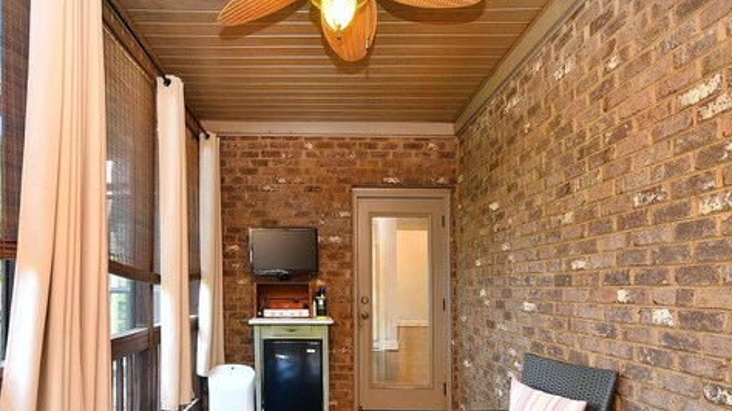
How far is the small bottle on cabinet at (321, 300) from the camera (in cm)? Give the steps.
Endpoints: (320, 284), (321, 317)
Physical size ≈ 29.0 cm
Apparent size = √((321 - 320)² + (317 - 284)²) = 33 px
Focal length ≈ 470 px
Distance from the camera = focal length × physical size / apparent size = 470 × 29.0 / 33 = 413.0 cm
